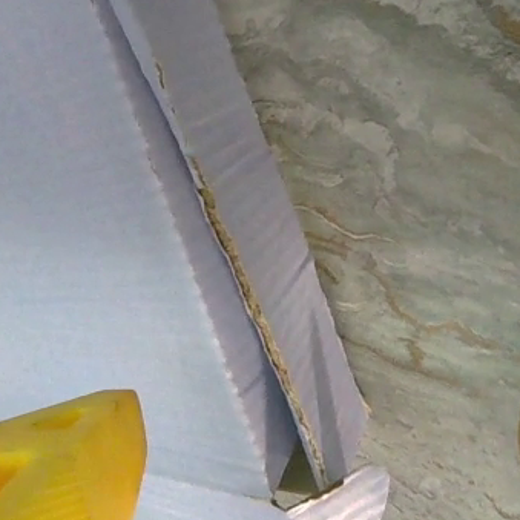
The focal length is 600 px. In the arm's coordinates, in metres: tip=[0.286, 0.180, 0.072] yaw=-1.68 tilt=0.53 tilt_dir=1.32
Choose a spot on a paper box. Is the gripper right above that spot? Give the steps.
Paper box: at (66, 218)
Where the gripper would land: (452, 261)
Error right in the image ≈ -0.084 m
Error up in the image ≈ 0.008 m
Image right, in the arm's axes = (cos(yaw), sin(yaw)) = (cos(-1.68), sin(-1.68)) = (-0.109, -0.994)
Image up, in the arm's axes = (-sin(yaw), cos(yaw)) = (0.994, -0.109)
Move = error right · image right + error up · image up = -0.084 · (-0.109, -0.994) + 0.008 · (0.994, -0.109) = (0.017, 0.083) m
Target = tip + move = (0.286, 0.180) + (0.017, 0.083) = (0.303, 0.263) m
Length of the move = √(0.017² + 0.083²) = 0.085 m
Lined up (within 0.02 m)? 0.085 ≥ 0.02, so no
